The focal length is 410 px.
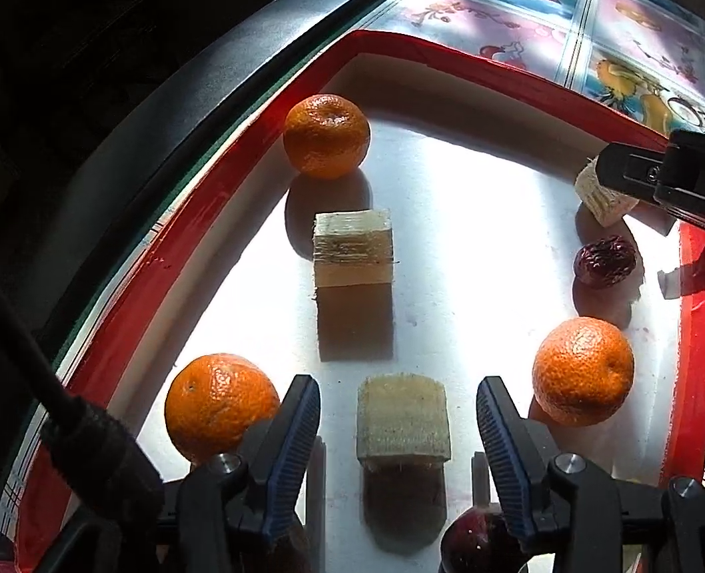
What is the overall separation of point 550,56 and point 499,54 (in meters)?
0.042

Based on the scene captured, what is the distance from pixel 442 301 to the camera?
151 mm

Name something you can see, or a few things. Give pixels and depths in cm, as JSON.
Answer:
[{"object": "red date", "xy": [604, 260], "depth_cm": 13.9}, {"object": "red tray", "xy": [693, 361], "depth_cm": 11.6}, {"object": "dark round fruit", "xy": [480, 555], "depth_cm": 9.1}]

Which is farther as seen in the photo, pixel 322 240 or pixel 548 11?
pixel 548 11

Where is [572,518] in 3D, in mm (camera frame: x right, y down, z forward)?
(39, 43, 58)

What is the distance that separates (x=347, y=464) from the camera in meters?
0.126

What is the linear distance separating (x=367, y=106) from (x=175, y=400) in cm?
16.5

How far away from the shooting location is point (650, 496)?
62 mm

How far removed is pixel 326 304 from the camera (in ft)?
0.498

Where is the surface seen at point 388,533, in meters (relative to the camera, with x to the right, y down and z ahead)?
(0.009, 0.080, 0.115)

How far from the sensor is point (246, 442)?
0.089 metres

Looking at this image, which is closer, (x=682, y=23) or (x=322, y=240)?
(x=322, y=240)

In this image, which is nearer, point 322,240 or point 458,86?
point 322,240

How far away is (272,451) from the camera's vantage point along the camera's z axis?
85 millimetres

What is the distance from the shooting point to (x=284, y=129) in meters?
0.159

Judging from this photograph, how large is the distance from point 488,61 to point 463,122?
35 millimetres

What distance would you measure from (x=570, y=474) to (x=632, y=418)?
0.284ft

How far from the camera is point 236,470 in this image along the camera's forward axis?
0.256 ft
